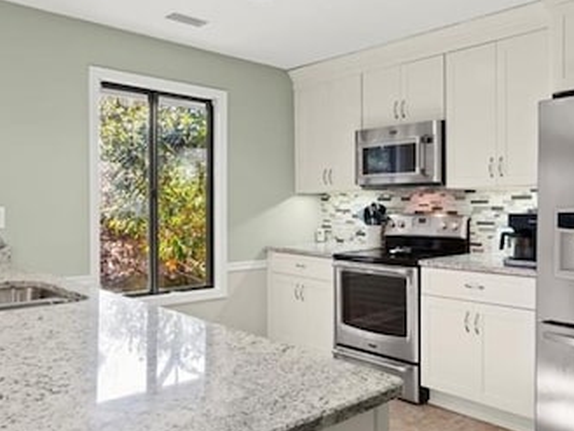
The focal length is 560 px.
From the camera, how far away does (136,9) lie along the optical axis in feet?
11.2

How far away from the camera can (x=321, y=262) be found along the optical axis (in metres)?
4.18

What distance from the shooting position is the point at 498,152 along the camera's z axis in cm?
330

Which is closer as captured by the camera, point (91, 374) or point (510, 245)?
point (91, 374)

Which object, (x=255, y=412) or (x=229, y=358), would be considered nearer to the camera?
(x=255, y=412)

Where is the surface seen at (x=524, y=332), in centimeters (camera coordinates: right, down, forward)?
(127, 63, 287)

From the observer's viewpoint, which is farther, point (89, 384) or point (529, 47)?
point (529, 47)

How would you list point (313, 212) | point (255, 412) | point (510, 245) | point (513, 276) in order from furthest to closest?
point (313, 212) > point (510, 245) > point (513, 276) > point (255, 412)

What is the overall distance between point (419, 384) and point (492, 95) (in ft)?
6.09

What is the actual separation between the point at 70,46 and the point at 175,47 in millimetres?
734

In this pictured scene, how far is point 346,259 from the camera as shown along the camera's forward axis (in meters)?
3.92

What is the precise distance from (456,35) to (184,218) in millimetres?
2354

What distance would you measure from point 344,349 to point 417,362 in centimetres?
67

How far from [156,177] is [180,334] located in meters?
2.83

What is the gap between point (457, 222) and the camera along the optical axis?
152 inches

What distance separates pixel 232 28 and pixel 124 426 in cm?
319

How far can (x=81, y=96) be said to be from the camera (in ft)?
12.1

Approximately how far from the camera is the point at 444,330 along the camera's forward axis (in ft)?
10.8

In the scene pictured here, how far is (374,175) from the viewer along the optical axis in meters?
4.03

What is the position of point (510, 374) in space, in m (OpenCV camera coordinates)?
(1.22, 0.87, 2.95)

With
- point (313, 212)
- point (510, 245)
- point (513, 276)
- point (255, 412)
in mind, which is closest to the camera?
point (255, 412)

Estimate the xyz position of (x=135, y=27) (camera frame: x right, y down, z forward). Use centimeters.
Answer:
(-96, -122, 375)

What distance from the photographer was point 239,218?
14.7ft
